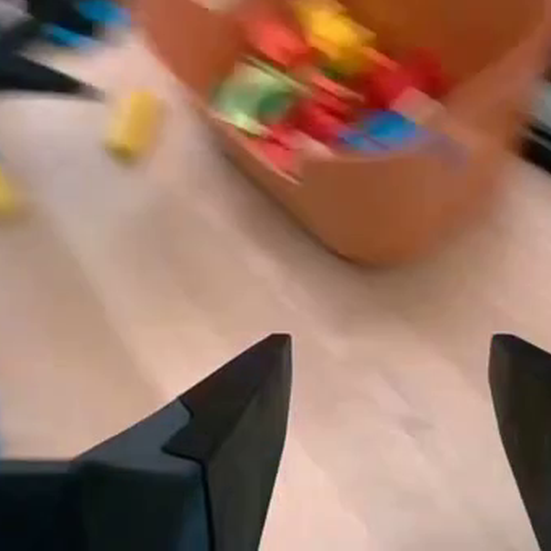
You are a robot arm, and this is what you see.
the on-screen vertical direction for getting the orange bin at (386, 202) to the yellow block at (138, 109) is up
direction to move the orange bin at (386, 202) to reach the yellow block at (138, 109), left or right: left
the yellow block at (138, 109) is the destination; in depth from the camera, the orange bin at (386, 202) goes farther
